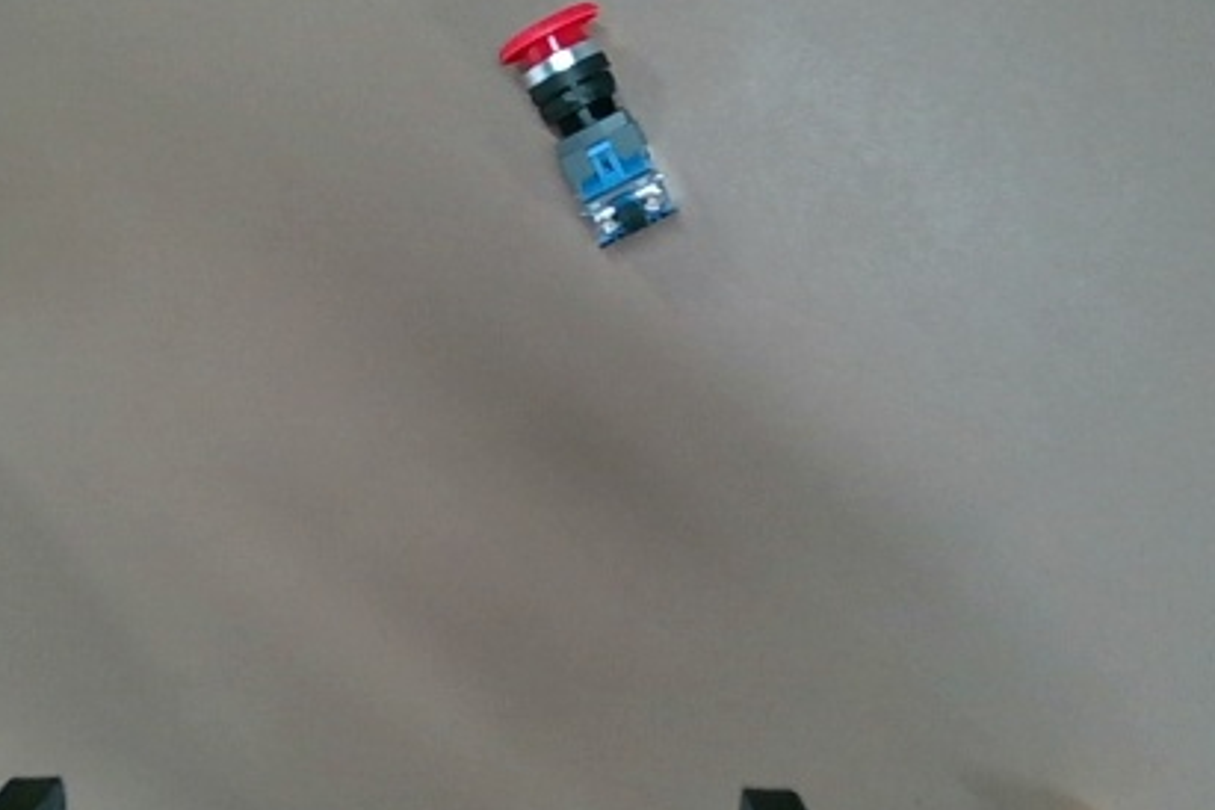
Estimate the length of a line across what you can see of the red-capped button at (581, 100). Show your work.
Actual size: about 7.7 cm
Endpoints: (541, 19), (644, 226)
Apparent size = sqrt((644 - 541)^2 + (226 - 19)^2) = 231 px
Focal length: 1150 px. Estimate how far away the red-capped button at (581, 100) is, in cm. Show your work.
Depth = focal length * actual size / apparent size = 1150 * 7.7 / 231 = 38.3 cm
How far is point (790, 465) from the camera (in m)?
0.422
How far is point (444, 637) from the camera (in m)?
0.459
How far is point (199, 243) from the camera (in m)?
0.455
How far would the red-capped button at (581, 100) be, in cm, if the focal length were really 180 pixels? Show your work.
Depth = focal length * actual size / apparent size = 180 * 7.7 / 231 = 6.0 cm
